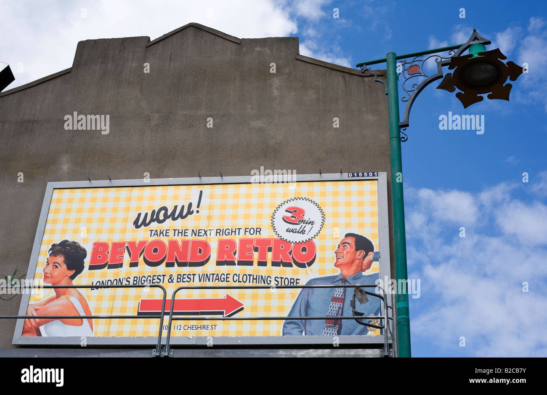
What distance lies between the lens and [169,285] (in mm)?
12289

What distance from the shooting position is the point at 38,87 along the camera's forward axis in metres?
15.5

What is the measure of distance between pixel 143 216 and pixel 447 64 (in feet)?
23.2

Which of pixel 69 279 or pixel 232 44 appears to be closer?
pixel 69 279

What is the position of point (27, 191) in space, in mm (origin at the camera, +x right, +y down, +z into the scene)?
(-5652, -131, 14172)

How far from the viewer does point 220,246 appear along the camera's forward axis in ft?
41.5

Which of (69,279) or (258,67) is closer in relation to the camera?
(69,279)

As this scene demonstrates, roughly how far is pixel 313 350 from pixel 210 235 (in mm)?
4507

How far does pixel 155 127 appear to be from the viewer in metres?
14.5

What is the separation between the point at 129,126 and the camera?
14.6 metres

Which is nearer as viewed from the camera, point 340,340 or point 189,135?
point 340,340

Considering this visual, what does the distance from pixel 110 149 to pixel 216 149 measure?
99.7 inches

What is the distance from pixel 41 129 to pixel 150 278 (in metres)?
5.19

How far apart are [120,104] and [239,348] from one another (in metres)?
6.78

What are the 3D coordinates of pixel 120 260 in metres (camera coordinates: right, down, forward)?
(-3.17, 1.31, 12.73)

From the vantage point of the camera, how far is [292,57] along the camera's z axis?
48.9 feet

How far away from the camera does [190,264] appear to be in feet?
41.0

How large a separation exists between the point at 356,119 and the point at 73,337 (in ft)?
24.7

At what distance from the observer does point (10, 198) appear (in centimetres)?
1413

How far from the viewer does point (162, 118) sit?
14.6m
